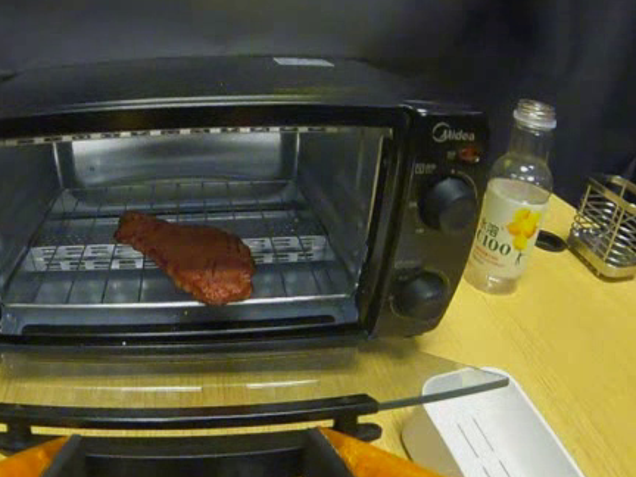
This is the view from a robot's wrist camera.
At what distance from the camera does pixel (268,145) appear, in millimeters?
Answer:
That's 492 mm.
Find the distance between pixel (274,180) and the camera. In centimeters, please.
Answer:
Maybe 48.5 cm.
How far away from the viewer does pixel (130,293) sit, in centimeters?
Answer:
Its depth is about 29.4 cm.
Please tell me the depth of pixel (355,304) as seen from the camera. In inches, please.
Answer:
It's 12.2 in away.
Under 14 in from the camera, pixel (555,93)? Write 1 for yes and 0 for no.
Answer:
0
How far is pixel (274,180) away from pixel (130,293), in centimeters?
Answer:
The distance is about 23.5 cm.
